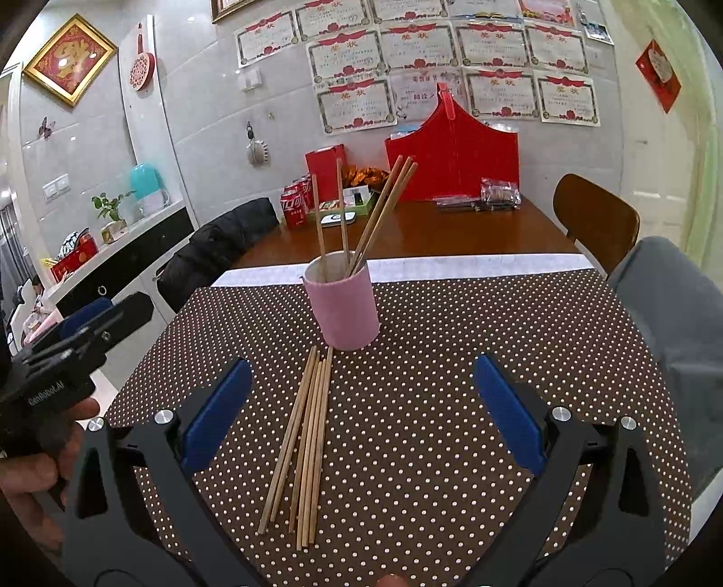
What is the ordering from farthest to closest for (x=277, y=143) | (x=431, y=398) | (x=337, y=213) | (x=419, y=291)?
(x=277, y=143) > (x=337, y=213) > (x=419, y=291) > (x=431, y=398)

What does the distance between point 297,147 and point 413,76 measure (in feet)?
1.730

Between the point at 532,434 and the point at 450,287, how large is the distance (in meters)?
0.387

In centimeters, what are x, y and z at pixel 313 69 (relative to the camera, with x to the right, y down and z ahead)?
(-18.4, -78.3, 81.7)

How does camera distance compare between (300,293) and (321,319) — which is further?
(300,293)

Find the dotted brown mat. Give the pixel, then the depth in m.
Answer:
(452, 361), 0.312 m

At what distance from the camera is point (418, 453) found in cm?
22.5

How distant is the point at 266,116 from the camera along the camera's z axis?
951 mm

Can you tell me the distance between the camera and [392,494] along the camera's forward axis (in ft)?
0.633

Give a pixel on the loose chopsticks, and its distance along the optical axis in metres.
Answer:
(303, 444), 0.249 metres

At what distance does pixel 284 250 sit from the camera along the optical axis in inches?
27.57

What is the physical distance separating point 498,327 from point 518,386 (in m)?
0.289

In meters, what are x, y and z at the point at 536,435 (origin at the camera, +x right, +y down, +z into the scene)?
(0.049, 0.045, 0.059)

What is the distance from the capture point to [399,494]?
192 mm

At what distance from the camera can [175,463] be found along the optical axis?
0.149ft

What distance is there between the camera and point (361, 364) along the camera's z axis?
1.115 ft

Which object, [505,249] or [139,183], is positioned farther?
[139,183]

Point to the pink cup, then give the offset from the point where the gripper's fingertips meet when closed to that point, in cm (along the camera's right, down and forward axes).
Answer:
(344, 307), offset (-2.3, -0.3, 19.8)

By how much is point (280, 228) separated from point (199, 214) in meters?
0.767

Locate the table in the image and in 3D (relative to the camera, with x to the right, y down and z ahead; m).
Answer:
(429,230), at (0.158, -0.116, 0.644)

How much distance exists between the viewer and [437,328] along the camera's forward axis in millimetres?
363
